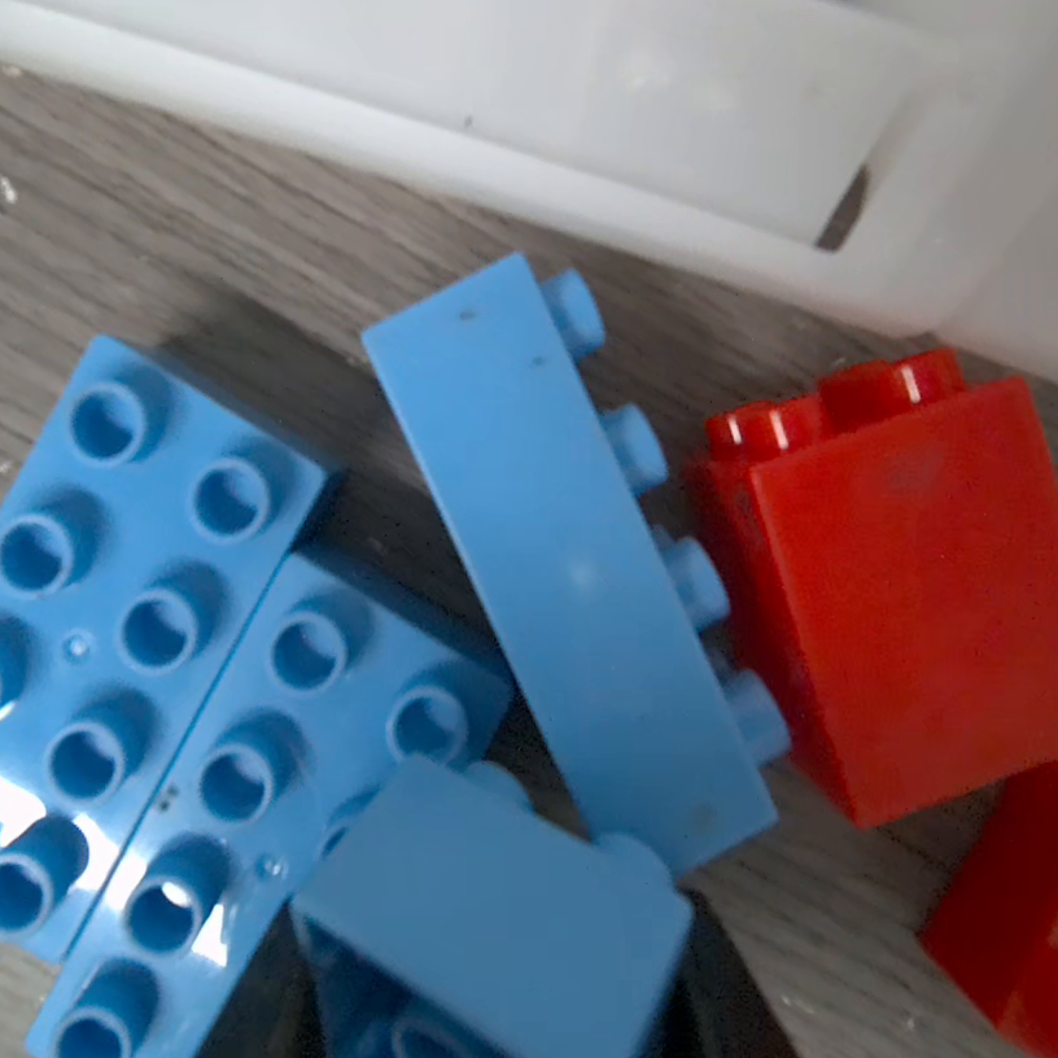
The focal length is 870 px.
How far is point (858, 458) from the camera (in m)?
0.093
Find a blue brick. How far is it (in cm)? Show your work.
Position in the image: (475, 866)
Edge pixels: (317, 984), (670, 984)
Apparent size = 670 - 317 = 353 px
True size: about 3.2 cm
Distance = focal length * true size / apparent size = 870 * 3.2 / 353 = 7.9 cm
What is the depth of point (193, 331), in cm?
12.1
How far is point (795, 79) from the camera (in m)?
0.081
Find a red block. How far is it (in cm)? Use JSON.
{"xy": [919, 597], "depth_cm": 9.3}
